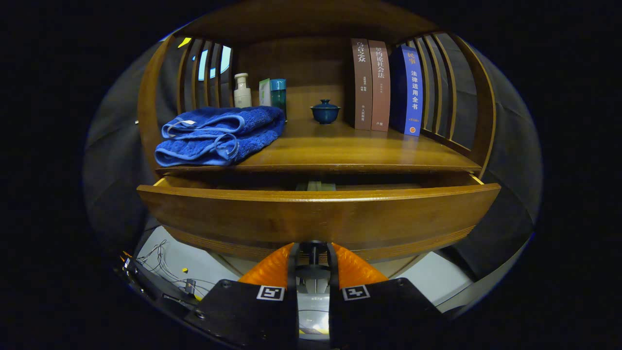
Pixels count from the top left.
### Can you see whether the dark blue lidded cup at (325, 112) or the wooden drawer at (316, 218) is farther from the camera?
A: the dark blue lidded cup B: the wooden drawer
A

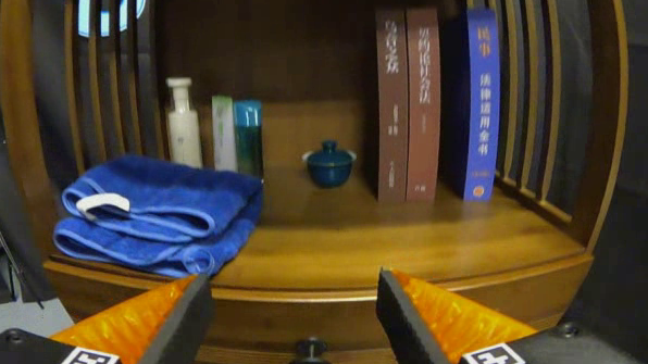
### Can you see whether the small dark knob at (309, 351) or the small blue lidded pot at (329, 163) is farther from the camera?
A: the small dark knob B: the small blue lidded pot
B

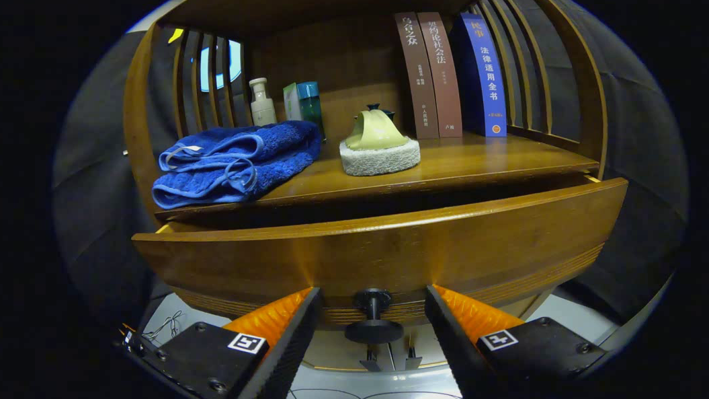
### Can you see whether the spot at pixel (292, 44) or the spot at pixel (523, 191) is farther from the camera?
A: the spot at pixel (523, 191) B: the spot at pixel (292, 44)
B

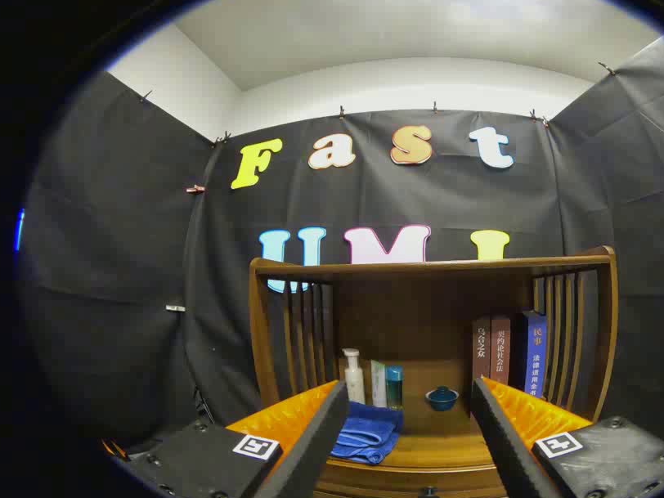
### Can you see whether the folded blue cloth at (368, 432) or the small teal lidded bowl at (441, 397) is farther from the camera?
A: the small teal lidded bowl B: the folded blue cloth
A

